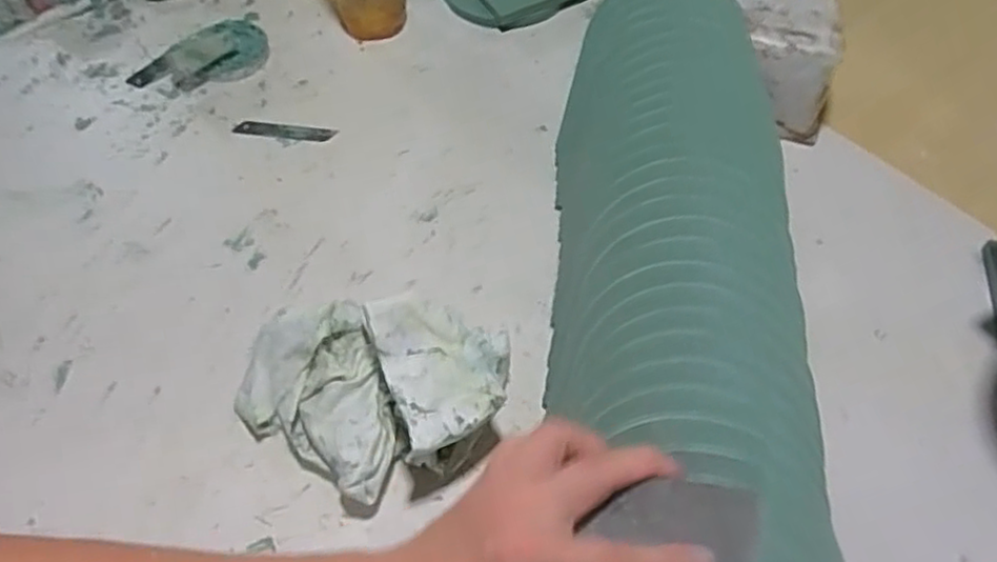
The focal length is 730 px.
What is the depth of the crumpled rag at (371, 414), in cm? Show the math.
Edge pixels: (235, 400), (505, 400)
True size ≈ 18.7 cm
Size in pixels = 505 - 235 = 270 px
Depth = focal length · true size / size in pixels = 730 · 18.7 / 270 = 50.6 cm
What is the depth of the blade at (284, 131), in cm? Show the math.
Edge pixels: (234, 127), (333, 136)
True size ≈ 9.8 cm
Size in pixels = √((333 - 234)² + (136 - 127)²) = 99 px
Depth = focal length · true size / size in pixels = 730 · 9.8 / 99 = 72.3 cm
